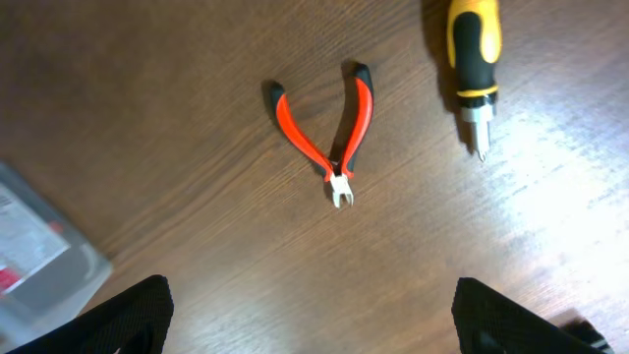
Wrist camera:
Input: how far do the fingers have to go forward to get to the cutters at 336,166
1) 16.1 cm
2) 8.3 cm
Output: 1) 16.1 cm
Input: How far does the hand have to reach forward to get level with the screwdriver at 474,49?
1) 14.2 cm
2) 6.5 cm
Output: 1) 14.2 cm
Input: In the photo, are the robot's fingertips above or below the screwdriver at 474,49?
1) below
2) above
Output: 1) below
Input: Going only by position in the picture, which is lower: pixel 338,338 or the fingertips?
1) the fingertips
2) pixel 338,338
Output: 2) pixel 338,338
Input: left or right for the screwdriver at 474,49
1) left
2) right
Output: 2) right
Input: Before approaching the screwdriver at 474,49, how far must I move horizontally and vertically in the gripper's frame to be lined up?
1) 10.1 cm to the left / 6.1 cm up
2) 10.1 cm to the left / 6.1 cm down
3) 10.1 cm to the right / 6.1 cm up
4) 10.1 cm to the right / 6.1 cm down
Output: 3) 10.1 cm to the right / 6.1 cm up
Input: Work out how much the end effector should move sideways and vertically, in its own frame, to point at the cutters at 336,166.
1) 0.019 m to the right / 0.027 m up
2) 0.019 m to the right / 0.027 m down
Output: 2) 0.019 m to the right / 0.027 m down
